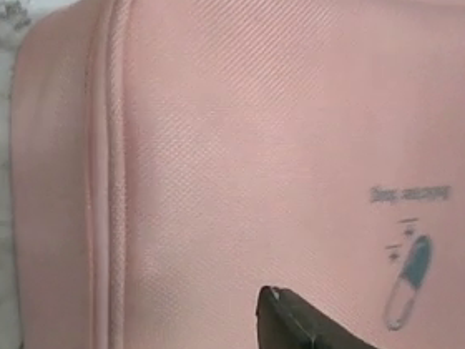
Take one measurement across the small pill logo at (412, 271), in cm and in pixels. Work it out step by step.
Physical span ≈ 3.9 cm
Endpoints: (390, 327), (427, 237)
Span in the image = sqrt((427 - 390)^2 + (327 - 237)^2) = 97 px
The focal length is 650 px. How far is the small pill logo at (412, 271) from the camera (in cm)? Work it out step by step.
Depth = focal length * physical span / span in the image = 650 * 3.9 / 97 = 26.1 cm
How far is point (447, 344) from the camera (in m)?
0.273
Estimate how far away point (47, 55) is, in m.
0.237
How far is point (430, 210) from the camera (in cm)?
25.8
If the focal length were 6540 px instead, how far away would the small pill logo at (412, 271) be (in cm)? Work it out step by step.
Depth = focal length * physical span / span in the image = 6540 * 3.9 / 97 = 262.9 cm
